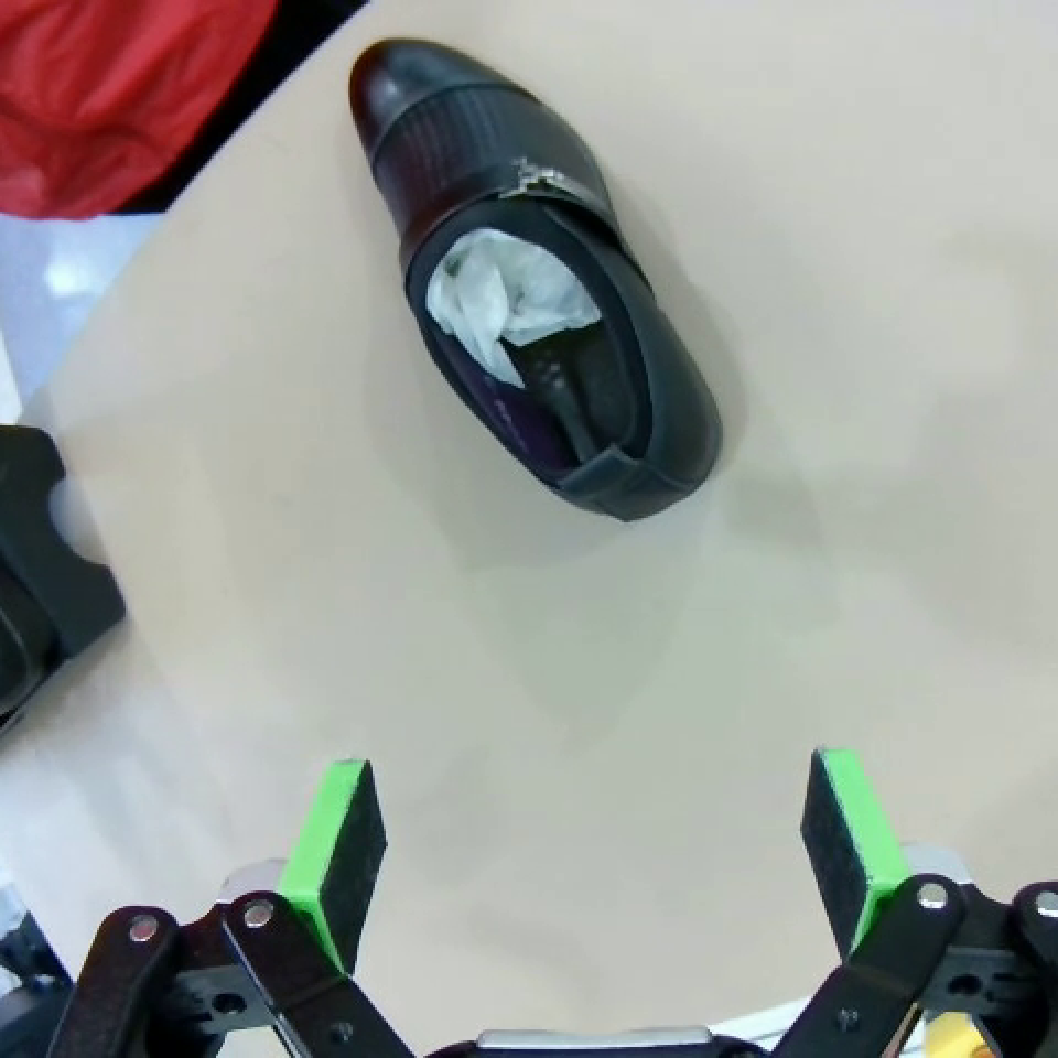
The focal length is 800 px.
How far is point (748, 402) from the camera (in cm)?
34.0
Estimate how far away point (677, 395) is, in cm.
29.2
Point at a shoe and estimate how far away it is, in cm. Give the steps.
Location: (541, 331)
Edge pixels: (421, 325), (618, 226)
Size in pixels = √((618 - 421)² + (325 - 226)²) = 220 px
True size ≈ 8.6 cm
Distance from the camera = focal length × true size / size in pixels = 800 × 8.6 / 220 = 31.3 cm
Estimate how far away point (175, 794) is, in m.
0.525
